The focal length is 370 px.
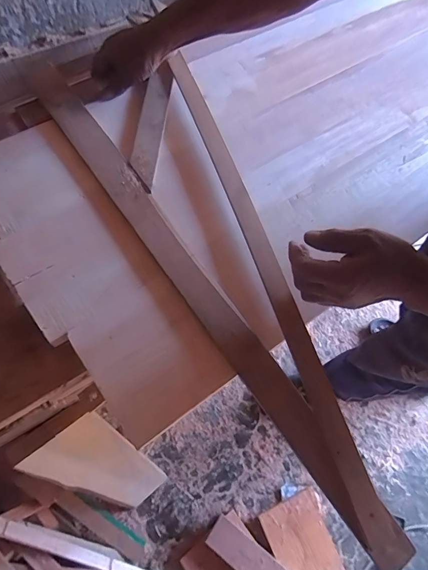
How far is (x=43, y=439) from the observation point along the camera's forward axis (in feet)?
1.732

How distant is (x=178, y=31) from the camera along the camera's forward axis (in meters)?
0.482

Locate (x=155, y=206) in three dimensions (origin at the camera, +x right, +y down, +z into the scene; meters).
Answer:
(-0.079, -0.107, 0.498)

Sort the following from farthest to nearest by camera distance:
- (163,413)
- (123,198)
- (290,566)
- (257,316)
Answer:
(290,566) → (123,198) → (257,316) → (163,413)

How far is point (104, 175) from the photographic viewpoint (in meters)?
0.513

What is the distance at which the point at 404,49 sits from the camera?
26.41 inches

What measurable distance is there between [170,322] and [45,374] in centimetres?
18.0

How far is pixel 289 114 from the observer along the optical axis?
1.910 feet

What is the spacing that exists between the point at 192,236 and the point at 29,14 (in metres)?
0.645

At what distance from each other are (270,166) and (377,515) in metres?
0.447

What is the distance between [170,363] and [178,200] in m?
0.220

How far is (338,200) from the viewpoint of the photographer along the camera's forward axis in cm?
52.5

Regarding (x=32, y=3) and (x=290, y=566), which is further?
(x=290, y=566)

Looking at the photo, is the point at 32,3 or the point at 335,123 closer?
the point at 335,123

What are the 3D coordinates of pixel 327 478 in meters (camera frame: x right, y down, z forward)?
(0.115, 0.196, 0.375)

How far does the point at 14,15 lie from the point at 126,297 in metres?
0.681

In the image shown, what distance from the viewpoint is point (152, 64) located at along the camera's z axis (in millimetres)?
530

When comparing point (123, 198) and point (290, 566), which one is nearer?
point (123, 198)

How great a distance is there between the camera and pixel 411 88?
62.4 cm

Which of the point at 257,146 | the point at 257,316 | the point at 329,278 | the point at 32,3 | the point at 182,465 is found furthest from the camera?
the point at 182,465

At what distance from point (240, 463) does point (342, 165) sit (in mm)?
866

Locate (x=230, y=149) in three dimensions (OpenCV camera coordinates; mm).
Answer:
(26, -205, 549)

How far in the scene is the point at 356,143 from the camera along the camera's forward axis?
56.6 cm
